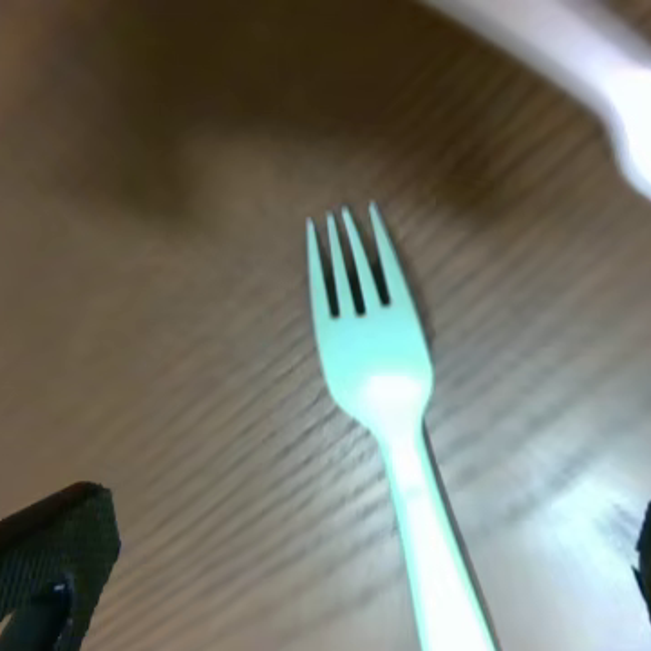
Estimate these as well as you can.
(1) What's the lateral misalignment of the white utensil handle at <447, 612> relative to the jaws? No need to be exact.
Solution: 2 centimeters to the right
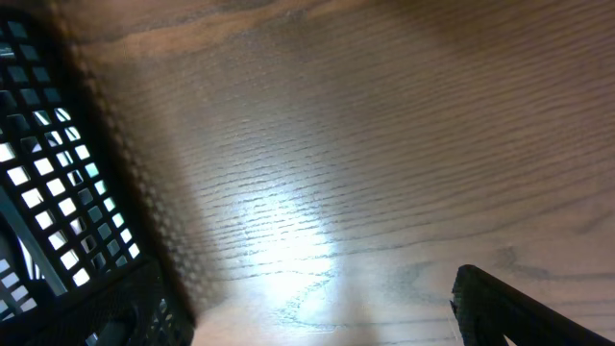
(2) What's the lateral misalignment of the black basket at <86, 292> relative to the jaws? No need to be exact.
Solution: 5 centimeters to the left
